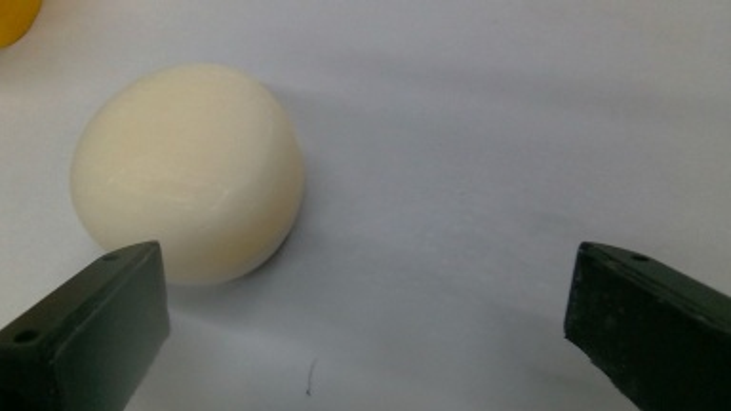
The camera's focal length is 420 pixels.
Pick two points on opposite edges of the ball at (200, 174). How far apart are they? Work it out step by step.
True span ≈ 6.7 cm
Edge pixels: (94, 118), (294, 224)
Span in pixels = √((294 − 94)² + (224 − 118)²) = 226 px
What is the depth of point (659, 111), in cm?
13.9
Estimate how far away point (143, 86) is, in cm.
12.5
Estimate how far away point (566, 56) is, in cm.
15.1
